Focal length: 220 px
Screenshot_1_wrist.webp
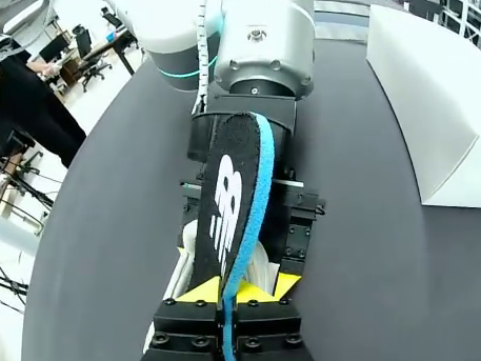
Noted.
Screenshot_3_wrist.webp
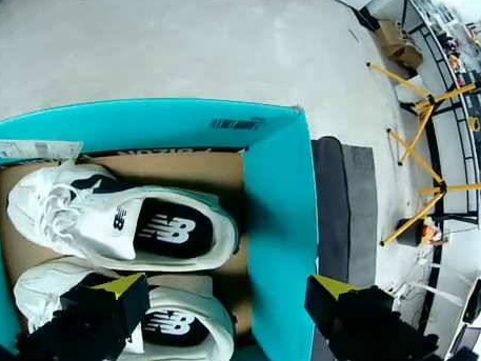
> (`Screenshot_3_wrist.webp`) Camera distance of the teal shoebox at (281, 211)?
198 millimetres
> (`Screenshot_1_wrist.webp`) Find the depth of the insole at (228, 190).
106 millimetres
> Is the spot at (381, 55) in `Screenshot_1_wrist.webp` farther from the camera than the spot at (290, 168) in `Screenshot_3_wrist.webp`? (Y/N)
Y
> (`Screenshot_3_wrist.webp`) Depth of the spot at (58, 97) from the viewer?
848 millimetres
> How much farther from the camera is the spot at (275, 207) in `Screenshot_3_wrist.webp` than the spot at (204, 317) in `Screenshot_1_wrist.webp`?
139 millimetres
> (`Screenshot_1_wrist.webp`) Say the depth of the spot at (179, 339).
63 millimetres
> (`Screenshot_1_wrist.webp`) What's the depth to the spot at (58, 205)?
361 millimetres
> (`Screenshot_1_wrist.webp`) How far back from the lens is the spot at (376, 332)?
158 millimetres
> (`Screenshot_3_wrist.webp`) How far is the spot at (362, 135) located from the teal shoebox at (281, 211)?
1544 millimetres
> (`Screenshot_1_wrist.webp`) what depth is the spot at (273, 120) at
152 millimetres
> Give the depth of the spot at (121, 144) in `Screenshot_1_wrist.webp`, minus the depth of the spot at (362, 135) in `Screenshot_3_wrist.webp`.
-1028 millimetres
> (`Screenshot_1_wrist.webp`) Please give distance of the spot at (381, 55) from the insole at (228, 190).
428 millimetres
